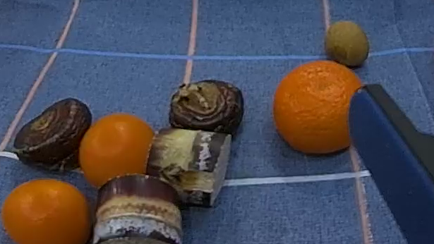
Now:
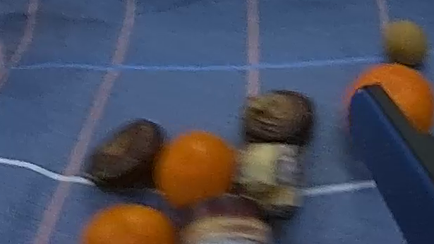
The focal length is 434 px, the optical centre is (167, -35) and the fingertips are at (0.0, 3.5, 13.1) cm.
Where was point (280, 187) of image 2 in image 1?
[196, 174]
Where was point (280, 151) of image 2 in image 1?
[200, 138]
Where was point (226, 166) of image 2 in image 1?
[143, 148]
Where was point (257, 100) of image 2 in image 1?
[187, 88]
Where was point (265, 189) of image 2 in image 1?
[181, 174]
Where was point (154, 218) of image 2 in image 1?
[72, 195]
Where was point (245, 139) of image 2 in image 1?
[169, 125]
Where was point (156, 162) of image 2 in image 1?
[81, 142]
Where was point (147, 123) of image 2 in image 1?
[75, 103]
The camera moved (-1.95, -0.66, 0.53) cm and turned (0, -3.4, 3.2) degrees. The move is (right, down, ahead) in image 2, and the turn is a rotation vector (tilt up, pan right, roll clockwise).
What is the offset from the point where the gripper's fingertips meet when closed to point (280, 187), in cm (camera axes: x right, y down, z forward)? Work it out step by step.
Same point in image 1: (196, 174)
Lens distortion: too large to triangulate
Depth by eye ≈ 15.1 cm
Right of the camera ≈ 4.5 cm
Down from the camera ≈ 8.8 cm
Offset = (right, down, depth) - fingertips = (4.5, 8.8, 15.1) - (0.0, 3.5, 13.1) = (4.5, 5.3, 2.0) cm
Between the fingers? no
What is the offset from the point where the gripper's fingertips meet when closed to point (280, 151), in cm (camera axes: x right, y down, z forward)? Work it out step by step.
Same point in image 1: (200, 138)
Lens distortion: too large to triangulate
Depth by eye ≈ 16.2 cm
Right of the camera ≈ 4.6 cm
Down from the camera ≈ 7.7 cm
Offset = (right, down, depth) - fingertips = (4.6, 7.7, 16.2) - (0.0, 3.5, 13.1) = (4.6, 4.2, 3.1) cm
Between the fingers? no
